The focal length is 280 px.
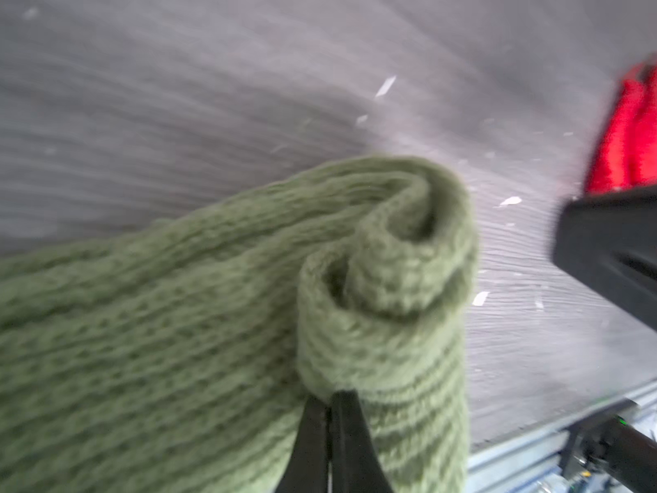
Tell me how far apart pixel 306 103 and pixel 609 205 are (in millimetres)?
98

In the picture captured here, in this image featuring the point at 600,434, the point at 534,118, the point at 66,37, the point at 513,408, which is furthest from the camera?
the point at 600,434

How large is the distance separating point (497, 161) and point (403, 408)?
133mm

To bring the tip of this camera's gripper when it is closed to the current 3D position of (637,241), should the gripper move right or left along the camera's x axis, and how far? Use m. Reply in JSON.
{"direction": "right", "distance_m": 0.088}

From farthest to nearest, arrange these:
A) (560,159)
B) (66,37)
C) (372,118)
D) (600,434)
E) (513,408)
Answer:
(600,434) > (513,408) > (560,159) > (372,118) > (66,37)

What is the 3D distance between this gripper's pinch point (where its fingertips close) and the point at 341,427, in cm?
2.7

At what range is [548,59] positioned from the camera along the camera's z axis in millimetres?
154

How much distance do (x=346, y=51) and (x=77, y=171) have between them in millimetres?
94

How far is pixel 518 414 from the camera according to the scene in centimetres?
24.7

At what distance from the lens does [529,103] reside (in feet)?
0.509

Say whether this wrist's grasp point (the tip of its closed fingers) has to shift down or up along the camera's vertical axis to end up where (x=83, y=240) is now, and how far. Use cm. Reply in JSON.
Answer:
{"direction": "up", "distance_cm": 5.0}

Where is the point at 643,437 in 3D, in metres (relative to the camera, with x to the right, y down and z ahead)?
(0.370, 0.210, 0.335)

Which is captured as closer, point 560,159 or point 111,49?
point 111,49

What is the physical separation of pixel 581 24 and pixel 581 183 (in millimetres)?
97

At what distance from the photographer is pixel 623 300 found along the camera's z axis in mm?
86

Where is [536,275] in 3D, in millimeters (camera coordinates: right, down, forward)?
(151, 19, 204)

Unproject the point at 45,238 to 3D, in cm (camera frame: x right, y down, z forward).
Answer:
(-7.8, -0.2, 7.5)

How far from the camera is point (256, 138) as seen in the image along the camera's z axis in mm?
93

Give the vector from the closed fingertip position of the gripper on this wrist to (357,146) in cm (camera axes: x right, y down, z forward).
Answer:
(1.3, -8.6, 1.5)

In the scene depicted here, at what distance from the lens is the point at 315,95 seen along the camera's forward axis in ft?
0.325

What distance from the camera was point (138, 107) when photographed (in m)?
0.077

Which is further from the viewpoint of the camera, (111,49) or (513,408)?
(513,408)

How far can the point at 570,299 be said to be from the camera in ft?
0.789

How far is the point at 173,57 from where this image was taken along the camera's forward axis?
0.078 metres

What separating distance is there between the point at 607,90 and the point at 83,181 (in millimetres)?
298

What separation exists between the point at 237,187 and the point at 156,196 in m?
0.024

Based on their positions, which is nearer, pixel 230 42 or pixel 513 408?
pixel 230 42
